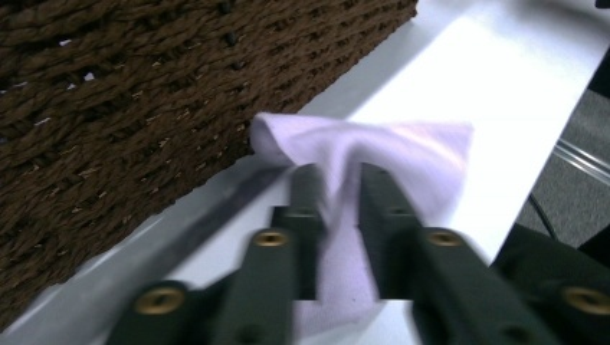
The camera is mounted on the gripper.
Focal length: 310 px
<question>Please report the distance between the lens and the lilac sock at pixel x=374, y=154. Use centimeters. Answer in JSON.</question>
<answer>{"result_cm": 13.4}</answer>
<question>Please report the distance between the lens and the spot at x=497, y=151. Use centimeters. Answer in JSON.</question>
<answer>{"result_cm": 18.6}</answer>
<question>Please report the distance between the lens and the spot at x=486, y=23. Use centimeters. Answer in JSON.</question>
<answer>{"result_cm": 26.5}</answer>
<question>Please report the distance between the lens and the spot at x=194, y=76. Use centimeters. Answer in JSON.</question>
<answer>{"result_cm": 11.4}</answer>
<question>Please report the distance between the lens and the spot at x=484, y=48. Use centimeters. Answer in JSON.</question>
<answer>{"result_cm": 24.4}</answer>
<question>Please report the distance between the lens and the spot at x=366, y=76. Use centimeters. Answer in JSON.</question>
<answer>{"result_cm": 21.4}</answer>
